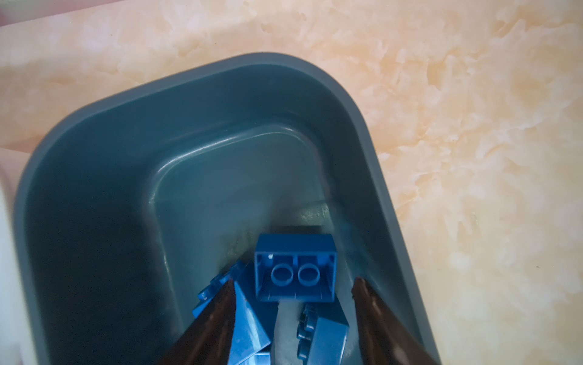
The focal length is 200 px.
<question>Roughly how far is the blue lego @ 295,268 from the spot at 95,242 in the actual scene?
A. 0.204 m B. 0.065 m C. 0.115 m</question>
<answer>C</answer>
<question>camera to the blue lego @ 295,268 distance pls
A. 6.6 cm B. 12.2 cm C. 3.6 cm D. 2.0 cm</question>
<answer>B</answer>
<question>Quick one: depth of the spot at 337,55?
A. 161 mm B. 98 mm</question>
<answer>A</answer>
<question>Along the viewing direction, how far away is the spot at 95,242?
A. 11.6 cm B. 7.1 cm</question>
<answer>A</answer>
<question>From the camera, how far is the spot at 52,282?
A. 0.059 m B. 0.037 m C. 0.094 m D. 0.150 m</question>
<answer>C</answer>
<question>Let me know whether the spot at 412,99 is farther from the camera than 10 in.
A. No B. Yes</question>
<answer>A</answer>
